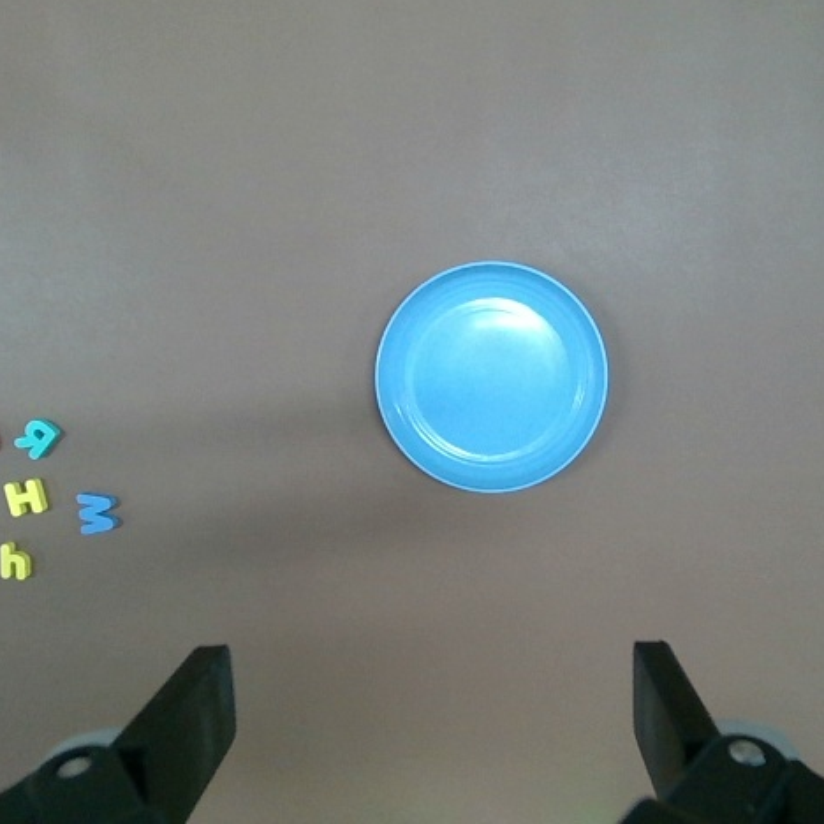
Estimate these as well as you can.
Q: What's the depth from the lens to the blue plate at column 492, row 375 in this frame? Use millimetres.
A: Approximately 598 mm.
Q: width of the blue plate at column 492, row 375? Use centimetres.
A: Around 19.9 cm across.
